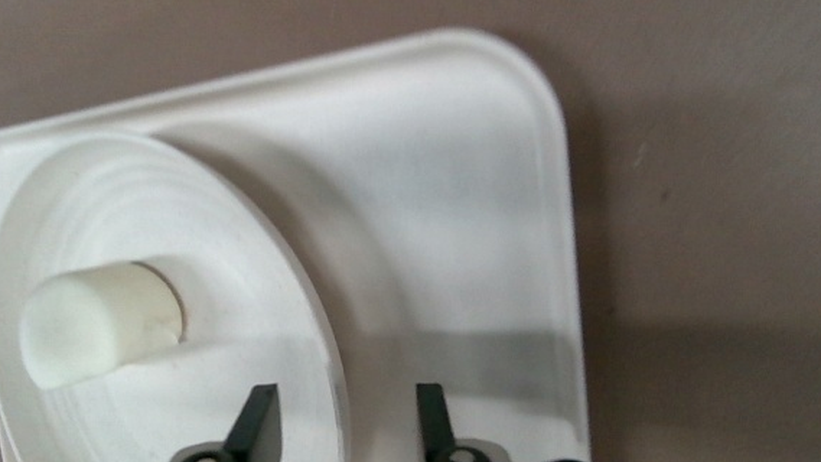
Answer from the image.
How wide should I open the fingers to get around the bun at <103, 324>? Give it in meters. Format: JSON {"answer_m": 0.040}
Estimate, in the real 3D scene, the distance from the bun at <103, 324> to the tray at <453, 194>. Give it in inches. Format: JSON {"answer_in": 5.5}
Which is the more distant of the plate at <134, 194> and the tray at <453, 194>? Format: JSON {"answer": "plate"}
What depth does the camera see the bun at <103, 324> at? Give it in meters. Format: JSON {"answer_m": 0.207}
